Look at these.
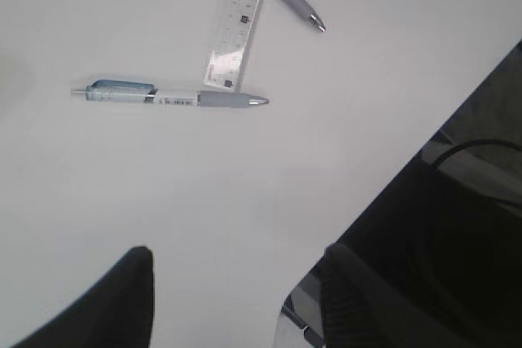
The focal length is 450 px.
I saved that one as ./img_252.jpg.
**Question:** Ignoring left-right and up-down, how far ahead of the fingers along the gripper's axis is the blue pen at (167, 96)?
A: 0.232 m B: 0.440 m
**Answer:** A

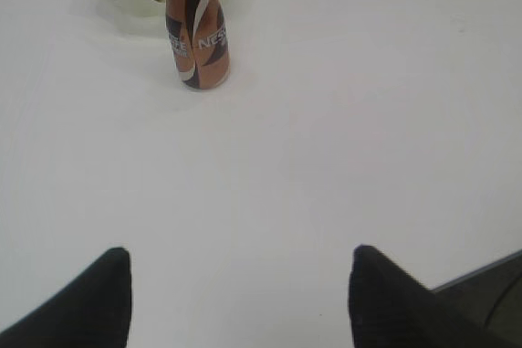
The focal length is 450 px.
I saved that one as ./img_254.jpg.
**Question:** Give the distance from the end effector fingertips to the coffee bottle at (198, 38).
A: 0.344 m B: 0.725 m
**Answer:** A

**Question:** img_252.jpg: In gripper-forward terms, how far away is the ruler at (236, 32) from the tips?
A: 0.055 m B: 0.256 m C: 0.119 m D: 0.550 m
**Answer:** B

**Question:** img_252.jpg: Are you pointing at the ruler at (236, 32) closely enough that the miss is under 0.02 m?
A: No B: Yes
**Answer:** A

